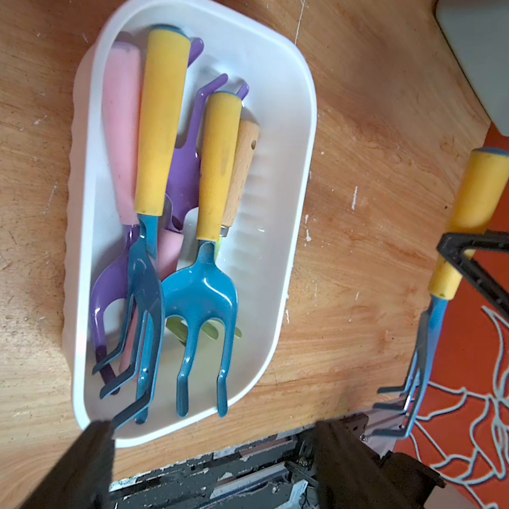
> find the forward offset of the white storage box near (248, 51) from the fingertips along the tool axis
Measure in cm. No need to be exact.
19
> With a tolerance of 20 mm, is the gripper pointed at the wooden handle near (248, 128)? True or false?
False.
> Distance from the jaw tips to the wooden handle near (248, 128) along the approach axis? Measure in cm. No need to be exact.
21
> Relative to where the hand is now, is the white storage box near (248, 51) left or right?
right
